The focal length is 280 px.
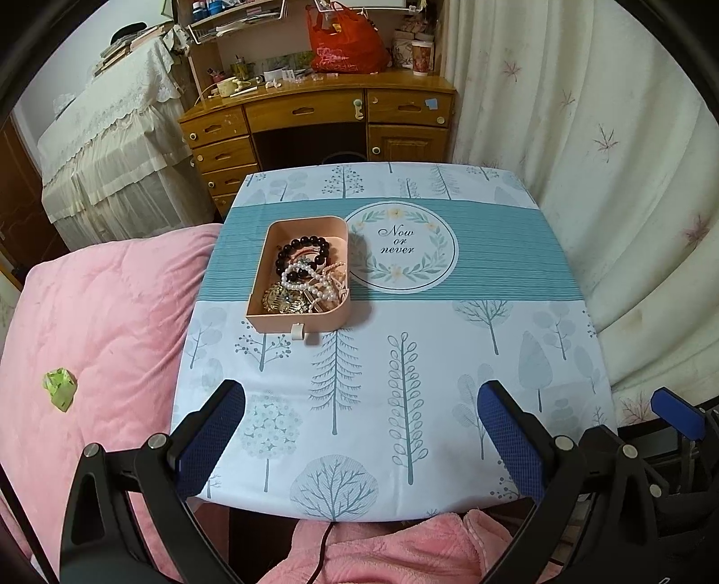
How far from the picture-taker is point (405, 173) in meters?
0.541

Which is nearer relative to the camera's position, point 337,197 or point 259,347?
point 259,347

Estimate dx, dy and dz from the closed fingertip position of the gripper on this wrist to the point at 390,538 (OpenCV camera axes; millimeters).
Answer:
(30, 180, 54)

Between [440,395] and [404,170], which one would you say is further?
[404,170]

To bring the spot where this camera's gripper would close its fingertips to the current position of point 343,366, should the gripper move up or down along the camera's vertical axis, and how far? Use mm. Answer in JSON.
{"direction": "down", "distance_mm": 42}

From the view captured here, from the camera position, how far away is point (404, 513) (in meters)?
0.243

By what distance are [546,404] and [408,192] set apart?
439 mm

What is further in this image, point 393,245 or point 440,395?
point 393,245

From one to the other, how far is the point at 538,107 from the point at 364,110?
677mm

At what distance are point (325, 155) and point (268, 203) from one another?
1.066 m

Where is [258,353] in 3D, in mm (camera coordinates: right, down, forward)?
(-134, 65, 353)

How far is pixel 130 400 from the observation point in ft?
1.414

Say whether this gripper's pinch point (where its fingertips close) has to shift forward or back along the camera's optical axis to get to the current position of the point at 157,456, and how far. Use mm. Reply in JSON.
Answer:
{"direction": "back", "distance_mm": 74}

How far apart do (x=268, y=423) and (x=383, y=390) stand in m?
0.147

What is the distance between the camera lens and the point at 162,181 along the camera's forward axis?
0.988 metres

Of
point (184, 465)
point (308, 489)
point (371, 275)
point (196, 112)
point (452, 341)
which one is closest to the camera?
point (184, 465)

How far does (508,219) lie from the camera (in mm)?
463

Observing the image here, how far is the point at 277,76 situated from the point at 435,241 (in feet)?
3.714

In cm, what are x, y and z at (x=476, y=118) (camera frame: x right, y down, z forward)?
(37.2, -58.6, 66.9)

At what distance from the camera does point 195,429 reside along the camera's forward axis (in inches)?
2.82

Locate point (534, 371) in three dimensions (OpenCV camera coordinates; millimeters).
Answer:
(242, 91, 316)

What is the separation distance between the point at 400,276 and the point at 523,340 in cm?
20.5

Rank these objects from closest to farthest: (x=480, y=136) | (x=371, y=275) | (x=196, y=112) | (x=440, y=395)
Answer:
(x=440, y=395), (x=371, y=275), (x=480, y=136), (x=196, y=112)

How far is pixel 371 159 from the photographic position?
1.072 meters

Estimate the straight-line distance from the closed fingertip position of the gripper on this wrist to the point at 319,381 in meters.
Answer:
0.214

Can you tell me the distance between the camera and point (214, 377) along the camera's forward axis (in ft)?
1.103

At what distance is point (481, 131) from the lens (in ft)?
2.111
